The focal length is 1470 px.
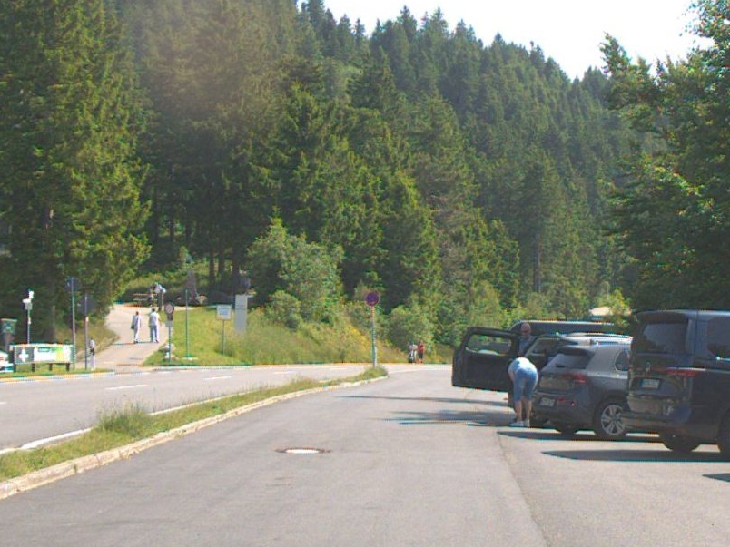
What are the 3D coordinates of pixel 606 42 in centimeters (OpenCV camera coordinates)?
(654, -599, 3964)

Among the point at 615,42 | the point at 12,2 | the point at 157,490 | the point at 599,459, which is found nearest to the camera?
the point at 157,490

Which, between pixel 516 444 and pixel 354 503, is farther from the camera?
pixel 516 444

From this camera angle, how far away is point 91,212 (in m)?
68.2

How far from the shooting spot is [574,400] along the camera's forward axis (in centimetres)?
2219

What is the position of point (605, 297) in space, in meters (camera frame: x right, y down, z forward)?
(12.37, 1.19, 74.97)

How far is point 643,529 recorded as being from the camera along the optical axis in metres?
11.5

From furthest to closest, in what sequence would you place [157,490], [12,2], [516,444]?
[12,2], [516,444], [157,490]

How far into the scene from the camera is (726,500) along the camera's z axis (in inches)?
542

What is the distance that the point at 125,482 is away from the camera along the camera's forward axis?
14.9 meters

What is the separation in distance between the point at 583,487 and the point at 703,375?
4.61 m

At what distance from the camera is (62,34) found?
68721 millimetres

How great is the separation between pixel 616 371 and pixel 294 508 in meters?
10.6

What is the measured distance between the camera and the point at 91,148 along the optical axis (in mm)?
68409

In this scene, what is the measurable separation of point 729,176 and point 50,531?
20.7 meters

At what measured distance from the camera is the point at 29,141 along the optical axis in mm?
69539

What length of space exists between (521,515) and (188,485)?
391cm

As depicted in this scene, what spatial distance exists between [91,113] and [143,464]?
54.1 m

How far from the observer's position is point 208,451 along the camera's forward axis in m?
19.0

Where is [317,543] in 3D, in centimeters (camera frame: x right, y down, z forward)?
(-34, 184, 1043)

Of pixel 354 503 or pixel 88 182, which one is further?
pixel 88 182

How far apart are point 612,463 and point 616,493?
3.52 meters

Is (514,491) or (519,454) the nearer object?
(514,491)
